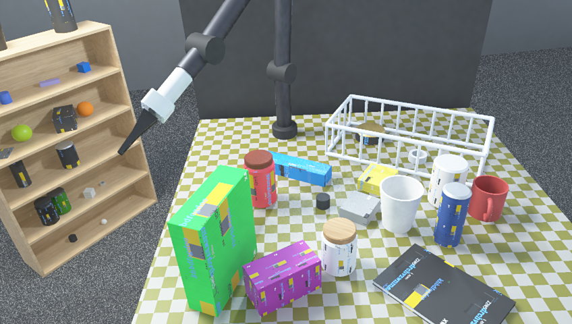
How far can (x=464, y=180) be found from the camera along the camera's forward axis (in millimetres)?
919

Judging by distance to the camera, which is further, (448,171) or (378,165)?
(378,165)

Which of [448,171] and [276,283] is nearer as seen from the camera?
[276,283]

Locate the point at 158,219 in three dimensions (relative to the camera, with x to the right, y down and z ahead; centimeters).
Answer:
(-65.4, 29.2, 214.9)

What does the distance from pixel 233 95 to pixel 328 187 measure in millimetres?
519

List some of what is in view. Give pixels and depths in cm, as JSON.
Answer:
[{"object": "box", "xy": [214, 238], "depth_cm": 68.4}, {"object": "book", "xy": [441, 290], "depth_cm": 76.2}, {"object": "jar", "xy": [338, 246], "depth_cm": 76.5}]

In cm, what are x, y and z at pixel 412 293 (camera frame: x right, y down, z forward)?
(22.8, 23.8, 75.9)

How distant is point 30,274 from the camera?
1.871 meters

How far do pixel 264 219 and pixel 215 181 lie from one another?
25.5cm

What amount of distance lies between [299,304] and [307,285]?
3.6cm

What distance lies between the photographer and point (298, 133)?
4.222 feet

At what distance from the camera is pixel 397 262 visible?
2.696 ft

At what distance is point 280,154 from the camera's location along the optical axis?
111.9 centimetres

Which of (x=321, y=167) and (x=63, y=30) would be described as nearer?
(x=321, y=167)

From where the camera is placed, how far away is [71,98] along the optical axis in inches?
74.40

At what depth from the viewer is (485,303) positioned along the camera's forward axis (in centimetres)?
73.5

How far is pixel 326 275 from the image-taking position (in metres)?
0.816

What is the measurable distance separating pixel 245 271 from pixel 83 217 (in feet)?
5.519
